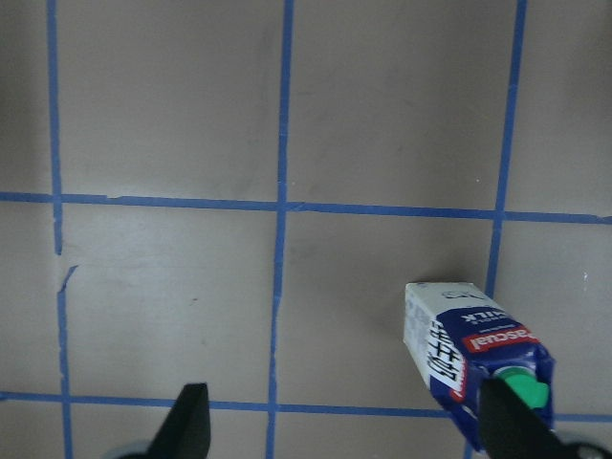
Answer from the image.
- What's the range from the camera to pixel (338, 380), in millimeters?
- About 517 mm.
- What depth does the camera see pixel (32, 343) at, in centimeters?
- About 51.1 cm.
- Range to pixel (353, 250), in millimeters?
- About 490 mm.
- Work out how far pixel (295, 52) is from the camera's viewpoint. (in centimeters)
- About 45.4 cm.
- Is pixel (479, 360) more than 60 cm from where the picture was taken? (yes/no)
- No.
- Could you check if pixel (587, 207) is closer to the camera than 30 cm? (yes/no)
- No.
